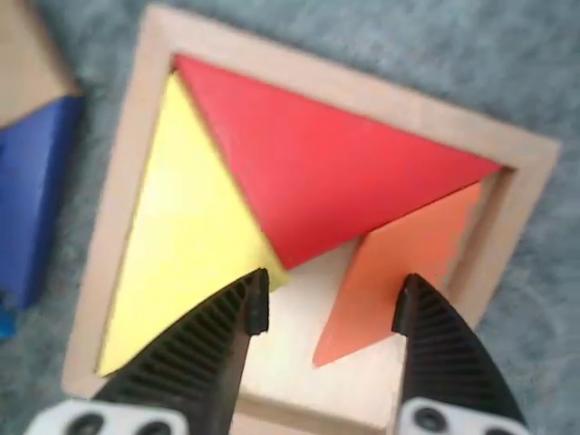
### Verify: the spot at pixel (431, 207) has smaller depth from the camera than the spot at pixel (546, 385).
yes

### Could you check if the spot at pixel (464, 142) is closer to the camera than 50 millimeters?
no

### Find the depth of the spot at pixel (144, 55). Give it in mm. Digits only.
114

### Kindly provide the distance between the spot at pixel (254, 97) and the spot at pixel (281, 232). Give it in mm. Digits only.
41

